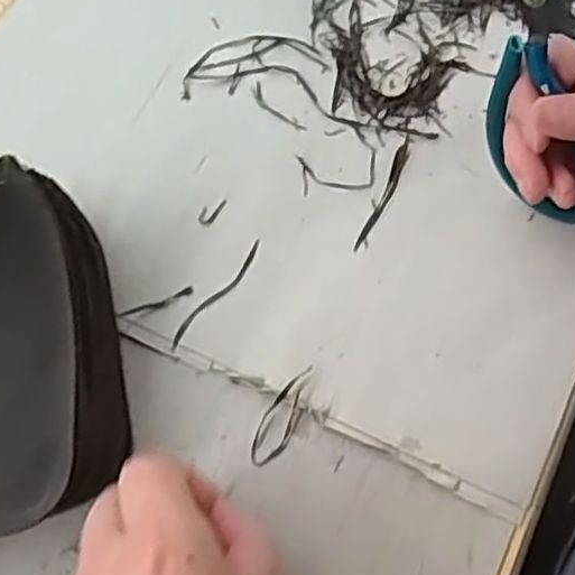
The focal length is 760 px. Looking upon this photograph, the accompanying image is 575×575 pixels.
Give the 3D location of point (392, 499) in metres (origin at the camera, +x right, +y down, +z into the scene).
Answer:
(0.046, 0.091, 0.336)

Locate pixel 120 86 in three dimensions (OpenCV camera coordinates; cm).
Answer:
(-9.0, -11.0, 42.3)

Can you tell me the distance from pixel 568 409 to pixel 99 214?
24.7 cm

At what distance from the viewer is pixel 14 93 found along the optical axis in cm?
43.1

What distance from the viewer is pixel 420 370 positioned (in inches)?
13.86

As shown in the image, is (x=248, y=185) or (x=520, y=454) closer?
(x=520, y=454)

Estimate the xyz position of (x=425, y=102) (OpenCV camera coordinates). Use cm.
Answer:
(7.2, -9.7, 38.9)

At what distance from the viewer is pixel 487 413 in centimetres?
34.2

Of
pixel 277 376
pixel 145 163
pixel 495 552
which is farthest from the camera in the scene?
pixel 145 163

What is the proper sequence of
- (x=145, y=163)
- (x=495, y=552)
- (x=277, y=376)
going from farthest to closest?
(x=145, y=163)
(x=277, y=376)
(x=495, y=552)

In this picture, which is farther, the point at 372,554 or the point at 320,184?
the point at 320,184

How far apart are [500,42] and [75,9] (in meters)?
0.241

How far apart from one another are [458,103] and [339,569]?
231 mm

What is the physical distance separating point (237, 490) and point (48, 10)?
0.943ft

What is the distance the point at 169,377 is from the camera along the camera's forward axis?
371 mm

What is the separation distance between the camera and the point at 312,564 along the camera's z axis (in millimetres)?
335

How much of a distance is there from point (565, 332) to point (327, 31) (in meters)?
0.207

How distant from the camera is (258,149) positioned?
1.306 feet

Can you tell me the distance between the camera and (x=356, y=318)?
0.365m

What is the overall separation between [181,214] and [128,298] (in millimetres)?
48

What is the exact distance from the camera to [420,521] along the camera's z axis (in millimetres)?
332

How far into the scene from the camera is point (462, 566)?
32.4cm

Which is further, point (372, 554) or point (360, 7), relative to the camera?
point (360, 7)
